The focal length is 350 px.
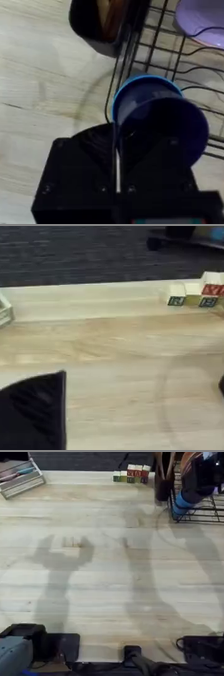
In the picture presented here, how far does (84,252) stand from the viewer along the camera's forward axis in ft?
6.72

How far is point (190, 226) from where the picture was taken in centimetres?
191.7

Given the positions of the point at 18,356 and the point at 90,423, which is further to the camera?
the point at 18,356

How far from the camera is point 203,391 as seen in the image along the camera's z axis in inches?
23.91

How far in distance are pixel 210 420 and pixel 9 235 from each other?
1.85 m

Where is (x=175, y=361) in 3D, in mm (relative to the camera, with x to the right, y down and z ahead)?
(110, 42, 633)

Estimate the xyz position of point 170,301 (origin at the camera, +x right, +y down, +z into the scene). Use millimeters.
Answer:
(110, -70, 690)

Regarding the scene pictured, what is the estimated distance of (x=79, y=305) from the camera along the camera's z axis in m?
0.68

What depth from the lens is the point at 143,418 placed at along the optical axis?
568 millimetres

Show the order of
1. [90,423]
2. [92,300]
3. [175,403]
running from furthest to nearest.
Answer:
[92,300], [175,403], [90,423]

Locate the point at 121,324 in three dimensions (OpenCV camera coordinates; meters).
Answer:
(0.016, -0.026, 0.665)

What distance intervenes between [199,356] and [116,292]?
20.5 cm

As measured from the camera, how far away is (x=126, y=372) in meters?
0.61

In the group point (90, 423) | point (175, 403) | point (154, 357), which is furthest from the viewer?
point (154, 357)

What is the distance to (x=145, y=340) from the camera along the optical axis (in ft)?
2.14

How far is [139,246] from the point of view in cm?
211.1

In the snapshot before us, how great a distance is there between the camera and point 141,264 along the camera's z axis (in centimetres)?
203.3

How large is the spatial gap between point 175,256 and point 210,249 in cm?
19.0

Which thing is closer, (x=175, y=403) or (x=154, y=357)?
(x=175, y=403)

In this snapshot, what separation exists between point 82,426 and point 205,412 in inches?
8.03

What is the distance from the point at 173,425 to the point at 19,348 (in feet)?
0.97

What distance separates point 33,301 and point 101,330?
5.82 inches

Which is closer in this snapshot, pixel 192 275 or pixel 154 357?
pixel 154 357
